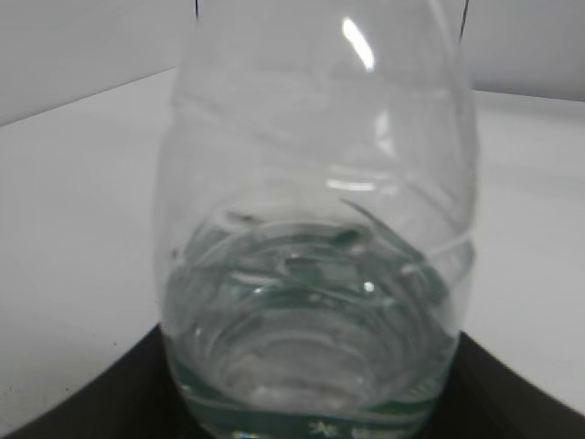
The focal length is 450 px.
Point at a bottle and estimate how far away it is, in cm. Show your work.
Location: (315, 192)
Edges: (155, 219), (472, 219)
Size in the image = 472 - 155 = 317 px
Physical size ≈ 19.8 cm
Depth = focal length · physical size / size in the image = 450 · 19.8 / 317 = 28.1 cm
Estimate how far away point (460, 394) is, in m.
0.08
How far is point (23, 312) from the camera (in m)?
0.20
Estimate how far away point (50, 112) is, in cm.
45.2
